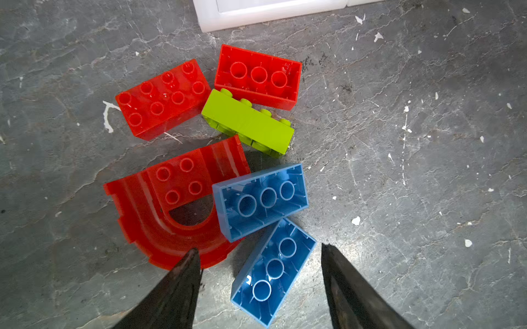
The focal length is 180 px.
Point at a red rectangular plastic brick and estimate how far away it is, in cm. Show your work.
Location: (260, 78)
Edges: (217, 68), (298, 87)
Span in the image = √((298 - 217)² + (87 - 68)²) = 83 px
True span ≈ 6.4 cm
Depth = focal length × true span / span in the image = 180 × 6.4 / 83 = 13.9 cm
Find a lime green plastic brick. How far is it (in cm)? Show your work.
Location: (231, 115)
Edges: (206, 101), (289, 143)
Span in the image = √((289 - 206)² + (143 - 101)²) = 93 px
True span ≈ 6.4 cm
Depth = focal length × true span / span in the image = 180 × 6.4 / 93 = 12.4 cm
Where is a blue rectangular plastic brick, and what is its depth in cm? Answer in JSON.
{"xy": [266, 278], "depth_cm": 12.7}
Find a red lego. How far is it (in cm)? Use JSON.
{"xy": [167, 99], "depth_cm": 13.7}
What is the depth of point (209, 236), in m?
0.14
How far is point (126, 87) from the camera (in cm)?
15.3
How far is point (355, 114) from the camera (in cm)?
17.3
